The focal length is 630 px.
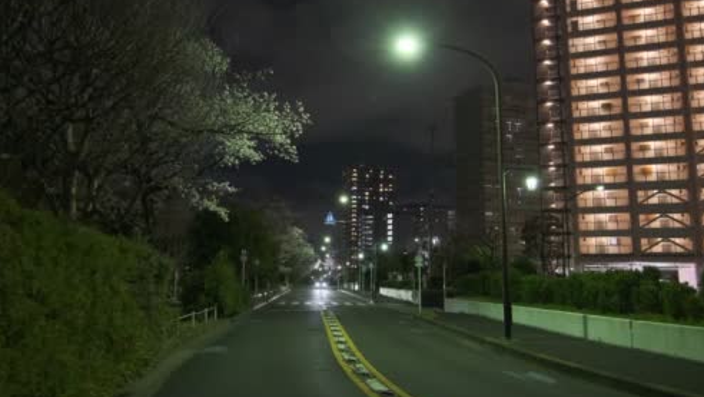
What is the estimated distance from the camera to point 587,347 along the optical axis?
53.0 feet

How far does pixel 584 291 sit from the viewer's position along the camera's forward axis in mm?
22311

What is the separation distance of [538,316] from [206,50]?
14.6m

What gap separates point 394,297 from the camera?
207 ft

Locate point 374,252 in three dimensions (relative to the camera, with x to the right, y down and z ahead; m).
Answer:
(2.49, 6.21, 73.06)

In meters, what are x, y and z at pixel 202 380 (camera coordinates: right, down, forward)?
(-2.75, 3.33, 11.60)

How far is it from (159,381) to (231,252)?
3973cm

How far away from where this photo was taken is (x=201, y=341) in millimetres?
19291

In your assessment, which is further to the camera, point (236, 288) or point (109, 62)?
point (236, 288)

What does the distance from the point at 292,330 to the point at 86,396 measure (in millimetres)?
16653

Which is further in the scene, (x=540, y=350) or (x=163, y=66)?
(x=540, y=350)

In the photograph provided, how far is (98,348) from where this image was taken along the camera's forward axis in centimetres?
826

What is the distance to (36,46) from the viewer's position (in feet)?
38.4

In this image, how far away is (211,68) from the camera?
16103 millimetres

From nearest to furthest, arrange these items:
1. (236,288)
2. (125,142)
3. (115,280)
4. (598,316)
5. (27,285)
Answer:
(27,285), (115,280), (125,142), (598,316), (236,288)

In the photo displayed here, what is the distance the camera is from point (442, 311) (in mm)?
35183

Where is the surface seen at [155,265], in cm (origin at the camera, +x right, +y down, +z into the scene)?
(-406, 139, 1292)

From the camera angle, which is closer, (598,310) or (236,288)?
(598,310)

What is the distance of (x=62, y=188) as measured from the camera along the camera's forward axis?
49.8 ft

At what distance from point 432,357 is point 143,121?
29.0ft

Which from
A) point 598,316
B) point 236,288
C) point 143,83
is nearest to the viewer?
point 143,83

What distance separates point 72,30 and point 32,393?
7759 mm

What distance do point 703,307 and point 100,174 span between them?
15.6 metres
